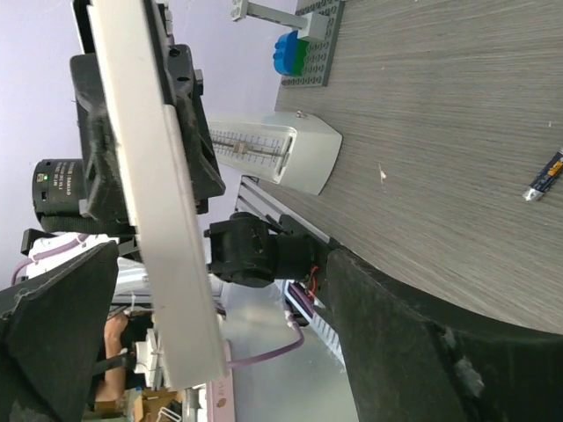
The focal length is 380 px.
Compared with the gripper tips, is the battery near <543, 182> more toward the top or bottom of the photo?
top

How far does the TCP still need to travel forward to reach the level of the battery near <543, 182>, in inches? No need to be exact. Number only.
4

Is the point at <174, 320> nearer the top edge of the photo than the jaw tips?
no

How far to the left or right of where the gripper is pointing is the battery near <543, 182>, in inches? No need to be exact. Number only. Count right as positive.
+9

